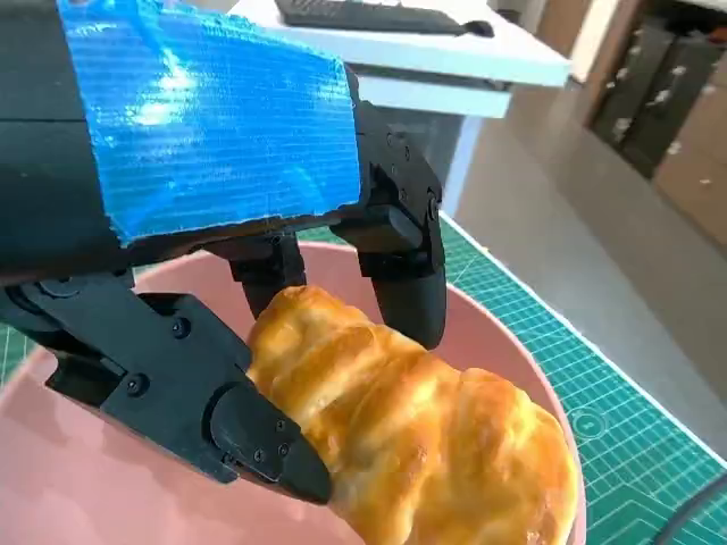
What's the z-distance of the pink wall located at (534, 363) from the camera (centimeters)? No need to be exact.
19 centimeters.
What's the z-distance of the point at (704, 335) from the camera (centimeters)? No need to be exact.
142 centimeters.
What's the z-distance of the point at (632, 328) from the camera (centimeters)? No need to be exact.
141 centimeters.
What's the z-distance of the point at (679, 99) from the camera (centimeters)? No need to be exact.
204 centimeters.
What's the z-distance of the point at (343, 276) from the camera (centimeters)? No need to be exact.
24 centimeters.
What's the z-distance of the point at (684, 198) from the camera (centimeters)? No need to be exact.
198 centimeters.
